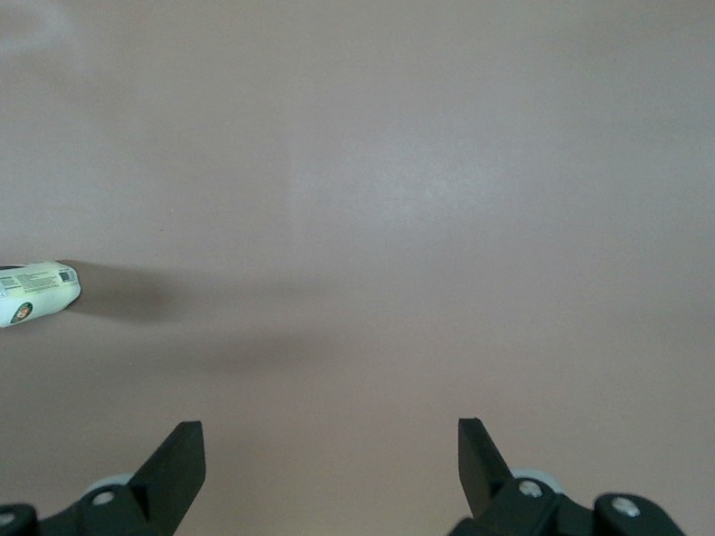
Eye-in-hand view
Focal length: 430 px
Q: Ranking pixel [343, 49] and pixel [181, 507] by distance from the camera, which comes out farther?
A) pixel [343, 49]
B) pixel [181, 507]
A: A
